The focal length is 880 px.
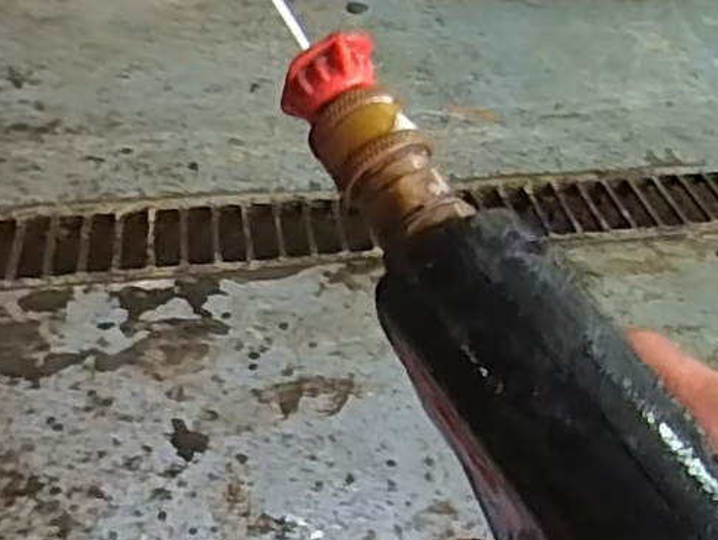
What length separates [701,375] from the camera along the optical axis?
0.175m

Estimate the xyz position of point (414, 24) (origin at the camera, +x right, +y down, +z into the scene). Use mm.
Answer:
(124, -531, 1948)

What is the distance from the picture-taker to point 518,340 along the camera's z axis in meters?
0.156

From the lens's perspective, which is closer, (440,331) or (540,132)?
(440,331)

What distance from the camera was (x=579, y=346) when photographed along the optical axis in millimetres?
154

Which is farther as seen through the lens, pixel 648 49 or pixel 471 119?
pixel 648 49

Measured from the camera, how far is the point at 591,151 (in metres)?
1.594

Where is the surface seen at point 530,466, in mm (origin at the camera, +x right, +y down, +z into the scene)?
(30, 34, 150)

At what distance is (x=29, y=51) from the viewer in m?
1.842

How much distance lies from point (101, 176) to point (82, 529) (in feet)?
2.351

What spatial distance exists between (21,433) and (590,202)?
0.956 m

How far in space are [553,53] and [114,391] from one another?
1193 mm

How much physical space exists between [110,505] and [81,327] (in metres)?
0.310

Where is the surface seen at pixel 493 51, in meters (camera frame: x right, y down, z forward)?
(0.283, -0.454, 1.855)

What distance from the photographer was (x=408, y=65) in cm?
179.2

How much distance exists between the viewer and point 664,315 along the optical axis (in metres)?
1.224

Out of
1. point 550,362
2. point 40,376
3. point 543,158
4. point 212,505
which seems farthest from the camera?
point 543,158

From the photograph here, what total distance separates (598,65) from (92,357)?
1.212 metres

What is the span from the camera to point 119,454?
3.435 feet

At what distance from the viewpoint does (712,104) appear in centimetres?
171.0

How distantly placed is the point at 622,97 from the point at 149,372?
1090 millimetres

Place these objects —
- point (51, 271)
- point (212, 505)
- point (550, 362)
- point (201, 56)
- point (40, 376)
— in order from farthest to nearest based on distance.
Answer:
point (201, 56) > point (51, 271) > point (40, 376) > point (212, 505) > point (550, 362)
